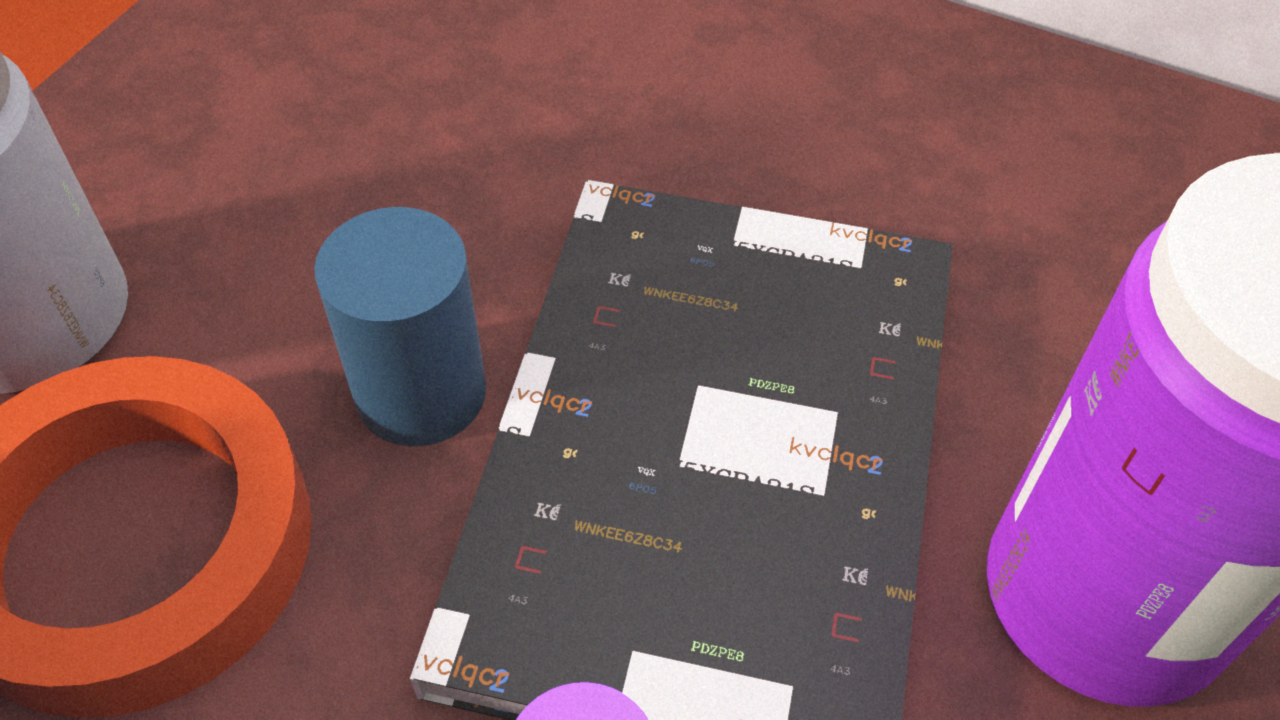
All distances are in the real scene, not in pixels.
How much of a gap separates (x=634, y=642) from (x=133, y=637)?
0.450 ft

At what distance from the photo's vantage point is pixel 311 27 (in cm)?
52.6

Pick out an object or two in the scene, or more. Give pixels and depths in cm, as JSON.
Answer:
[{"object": "cylinder", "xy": [404, 323], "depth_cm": 35.2}]

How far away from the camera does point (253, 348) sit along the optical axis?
426 millimetres

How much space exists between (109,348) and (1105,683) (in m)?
0.335

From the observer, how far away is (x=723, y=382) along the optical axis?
399mm

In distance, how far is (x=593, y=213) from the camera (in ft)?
1.451

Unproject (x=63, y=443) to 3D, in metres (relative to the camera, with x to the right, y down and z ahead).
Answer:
(-0.181, 0.026, 0.388)

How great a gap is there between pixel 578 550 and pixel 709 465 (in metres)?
0.049

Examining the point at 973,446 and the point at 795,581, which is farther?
the point at 973,446

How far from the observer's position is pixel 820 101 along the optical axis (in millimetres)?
501

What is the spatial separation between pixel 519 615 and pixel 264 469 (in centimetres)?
8.9

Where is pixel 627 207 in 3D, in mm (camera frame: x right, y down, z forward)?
(-4, -55, 444)

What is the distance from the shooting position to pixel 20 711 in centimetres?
35.0

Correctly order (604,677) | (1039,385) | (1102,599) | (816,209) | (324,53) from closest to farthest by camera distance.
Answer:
(1102,599) → (604,677) → (1039,385) → (816,209) → (324,53)

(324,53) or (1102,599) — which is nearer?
(1102,599)

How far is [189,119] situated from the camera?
19.37 inches

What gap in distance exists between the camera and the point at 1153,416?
0.865 ft
